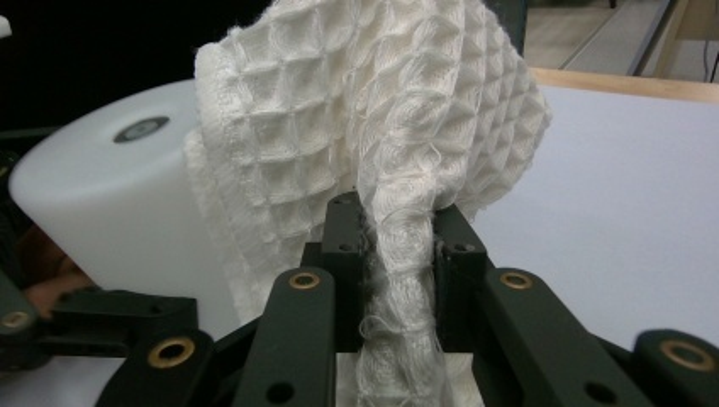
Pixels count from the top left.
Euclidean the spot at 317,185–the cloth @ 382,128: 2.3 centimeters.
the cloth @ 382,128 distance to camera: 9.0 centimeters.
depth of the spot at 31,241: 15.0 centimeters.
the spot at 416,207 depth estimate: 8.4 centimeters.
estimated 3D distance, the spot at 100,331 to the spot at 302,197: 7.5 centimeters.
distance camera to the spot at 492,280: 7.0 centimeters.
